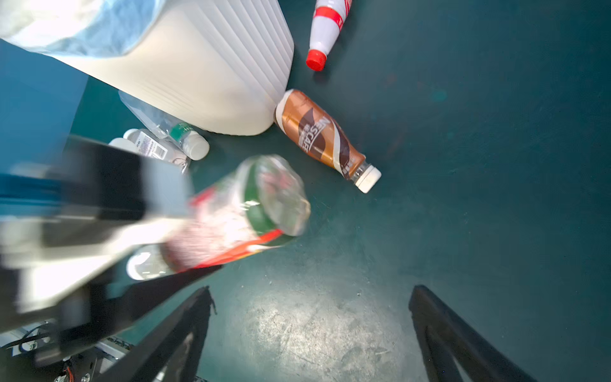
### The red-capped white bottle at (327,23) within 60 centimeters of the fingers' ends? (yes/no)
yes

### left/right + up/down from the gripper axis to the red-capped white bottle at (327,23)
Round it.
right: 4 centimeters and up: 14 centimeters

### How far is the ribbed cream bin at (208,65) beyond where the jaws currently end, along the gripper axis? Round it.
18 centimeters

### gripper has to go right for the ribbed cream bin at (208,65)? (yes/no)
no

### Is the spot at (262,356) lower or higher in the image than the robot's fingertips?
lower

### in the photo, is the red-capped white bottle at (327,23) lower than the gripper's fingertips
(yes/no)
no

